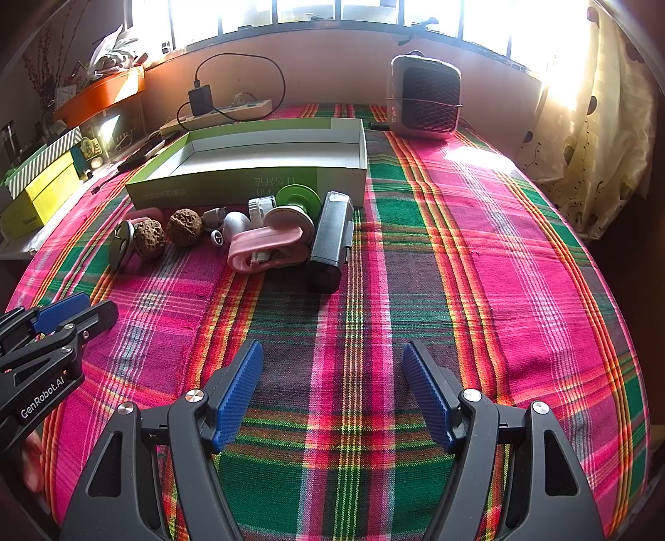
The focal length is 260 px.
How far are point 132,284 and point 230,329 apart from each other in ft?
0.330

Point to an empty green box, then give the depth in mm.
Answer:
(232, 187), 192 mm

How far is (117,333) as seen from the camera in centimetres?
12.4

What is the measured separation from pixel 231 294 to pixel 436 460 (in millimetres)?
142

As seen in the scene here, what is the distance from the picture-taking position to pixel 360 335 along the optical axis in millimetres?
130

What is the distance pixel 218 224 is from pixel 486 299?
0.643 feet

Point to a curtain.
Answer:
(590, 146)

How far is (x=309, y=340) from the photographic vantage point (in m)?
0.128

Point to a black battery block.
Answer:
(330, 246)

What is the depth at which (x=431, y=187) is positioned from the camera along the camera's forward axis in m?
0.223

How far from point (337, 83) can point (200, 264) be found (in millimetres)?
535

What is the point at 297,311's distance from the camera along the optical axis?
0.139 meters

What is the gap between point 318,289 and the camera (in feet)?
0.473

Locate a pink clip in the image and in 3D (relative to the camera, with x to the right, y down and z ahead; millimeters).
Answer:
(266, 248), at (-36, -18, 141)

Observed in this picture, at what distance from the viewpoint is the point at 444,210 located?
204mm

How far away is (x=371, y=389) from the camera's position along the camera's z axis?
111 millimetres

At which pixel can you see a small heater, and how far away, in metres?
(424,98), 0.275 metres

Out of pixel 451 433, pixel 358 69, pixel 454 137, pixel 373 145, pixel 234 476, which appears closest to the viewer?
pixel 451 433

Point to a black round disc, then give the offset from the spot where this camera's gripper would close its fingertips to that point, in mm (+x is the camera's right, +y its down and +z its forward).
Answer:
(121, 246), offset (-171, -63, 26)

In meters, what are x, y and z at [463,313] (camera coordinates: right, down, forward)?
(0.078, 0.021, 0.136)

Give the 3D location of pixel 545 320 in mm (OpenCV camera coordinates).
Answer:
(149, 28, 129)

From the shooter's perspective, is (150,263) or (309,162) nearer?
(150,263)

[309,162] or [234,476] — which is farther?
[309,162]
